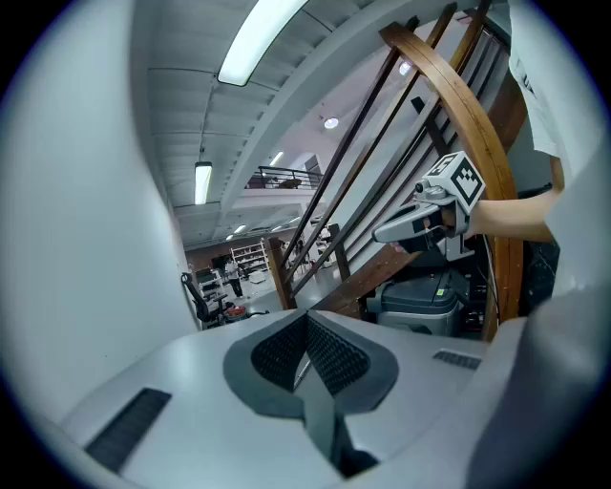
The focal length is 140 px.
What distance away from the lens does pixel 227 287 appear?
17.661 ft

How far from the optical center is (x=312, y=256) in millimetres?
4945

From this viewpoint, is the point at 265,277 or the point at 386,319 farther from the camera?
the point at 265,277

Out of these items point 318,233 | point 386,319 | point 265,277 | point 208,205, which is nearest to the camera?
point 386,319

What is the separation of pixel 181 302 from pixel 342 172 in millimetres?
3196

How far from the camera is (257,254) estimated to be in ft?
18.782

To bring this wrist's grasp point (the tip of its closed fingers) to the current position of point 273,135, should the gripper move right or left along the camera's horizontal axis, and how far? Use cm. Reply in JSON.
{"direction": "left", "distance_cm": 36.0}

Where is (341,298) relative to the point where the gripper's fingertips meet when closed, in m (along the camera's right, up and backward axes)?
(0.339, -0.483, -1.174)

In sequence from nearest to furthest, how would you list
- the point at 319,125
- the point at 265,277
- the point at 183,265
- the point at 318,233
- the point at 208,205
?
the point at 318,233
the point at 183,265
the point at 208,205
the point at 319,125
the point at 265,277

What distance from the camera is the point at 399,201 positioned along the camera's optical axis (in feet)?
5.603

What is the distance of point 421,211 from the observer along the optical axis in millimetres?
171

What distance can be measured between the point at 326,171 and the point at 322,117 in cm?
430.7

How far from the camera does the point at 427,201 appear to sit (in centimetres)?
18.2

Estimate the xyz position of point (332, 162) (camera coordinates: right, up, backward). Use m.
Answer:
(0.205, 0.577, -0.962)

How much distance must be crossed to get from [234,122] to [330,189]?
207.7 cm

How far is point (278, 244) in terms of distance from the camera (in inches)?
73.62

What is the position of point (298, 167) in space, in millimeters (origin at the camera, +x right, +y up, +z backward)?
(-249, 2954, -5336)

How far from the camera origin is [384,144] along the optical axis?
192.9cm

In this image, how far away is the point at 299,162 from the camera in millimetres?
5164

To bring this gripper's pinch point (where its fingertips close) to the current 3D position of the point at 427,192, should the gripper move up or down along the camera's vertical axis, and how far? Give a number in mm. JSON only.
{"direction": "up", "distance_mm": 133}

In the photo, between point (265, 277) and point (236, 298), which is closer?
point (236, 298)

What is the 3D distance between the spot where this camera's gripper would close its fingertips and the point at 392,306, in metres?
0.936

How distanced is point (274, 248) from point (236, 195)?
1706 millimetres

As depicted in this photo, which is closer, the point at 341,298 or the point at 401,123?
the point at 341,298

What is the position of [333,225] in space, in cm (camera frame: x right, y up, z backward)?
(57.4, 31.7, -279.9)

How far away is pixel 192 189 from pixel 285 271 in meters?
2.342

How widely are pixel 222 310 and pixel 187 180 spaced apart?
219.7 centimetres
